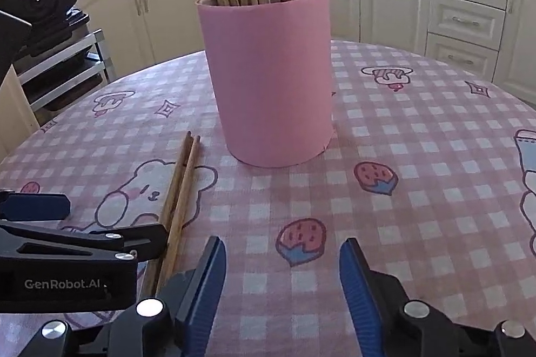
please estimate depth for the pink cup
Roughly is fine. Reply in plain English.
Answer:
The pink cup is at a depth of 169 mm.
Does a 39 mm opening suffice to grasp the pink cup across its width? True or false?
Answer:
false
